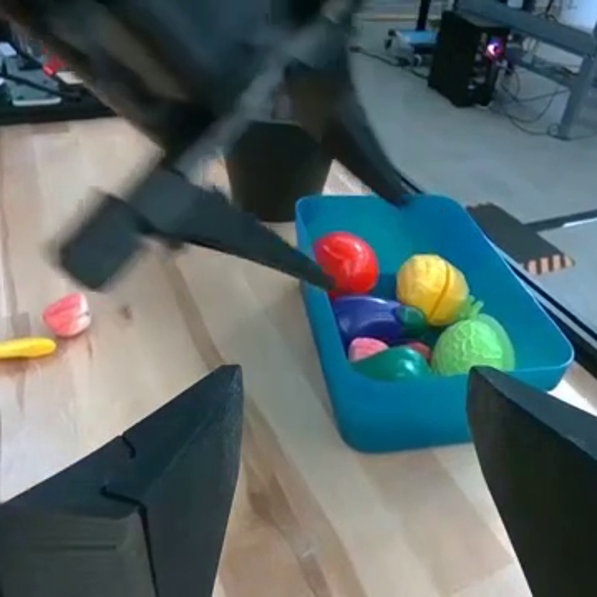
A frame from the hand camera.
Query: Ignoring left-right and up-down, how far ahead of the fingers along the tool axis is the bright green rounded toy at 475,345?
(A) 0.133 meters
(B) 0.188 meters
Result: B
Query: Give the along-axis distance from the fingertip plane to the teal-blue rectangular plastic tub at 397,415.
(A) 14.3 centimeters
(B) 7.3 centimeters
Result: A
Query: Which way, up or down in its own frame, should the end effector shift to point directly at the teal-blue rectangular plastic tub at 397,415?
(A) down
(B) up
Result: A
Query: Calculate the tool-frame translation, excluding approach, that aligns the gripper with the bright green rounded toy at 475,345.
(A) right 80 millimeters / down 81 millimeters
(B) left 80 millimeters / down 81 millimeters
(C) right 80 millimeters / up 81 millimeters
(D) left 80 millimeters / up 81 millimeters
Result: A
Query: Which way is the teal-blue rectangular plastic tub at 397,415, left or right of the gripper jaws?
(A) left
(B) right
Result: B
